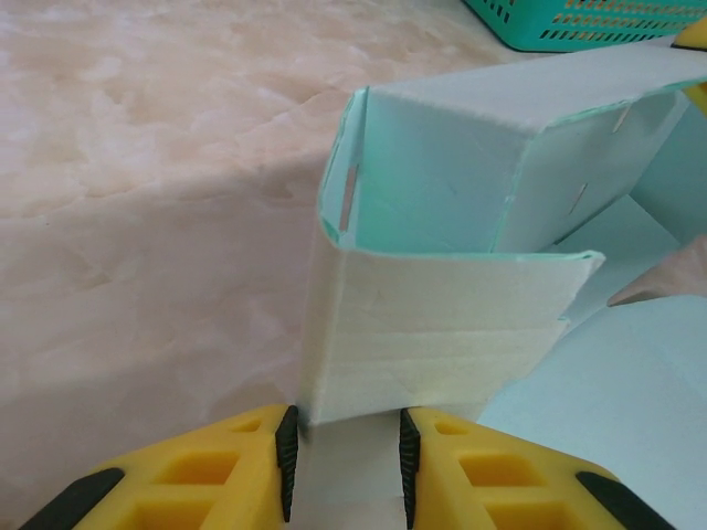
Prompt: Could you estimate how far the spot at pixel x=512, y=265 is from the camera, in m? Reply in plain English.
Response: Depth: 0.066 m.

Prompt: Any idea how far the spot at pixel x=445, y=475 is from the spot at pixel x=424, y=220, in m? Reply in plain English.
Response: About 0.044 m, straight-line.

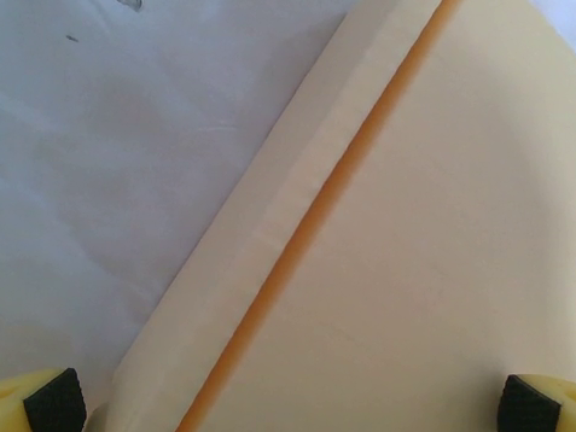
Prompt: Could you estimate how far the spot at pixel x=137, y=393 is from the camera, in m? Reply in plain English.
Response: Depth: 0.077 m.

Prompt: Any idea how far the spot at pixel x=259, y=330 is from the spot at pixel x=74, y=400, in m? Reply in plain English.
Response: About 0.043 m, straight-line.

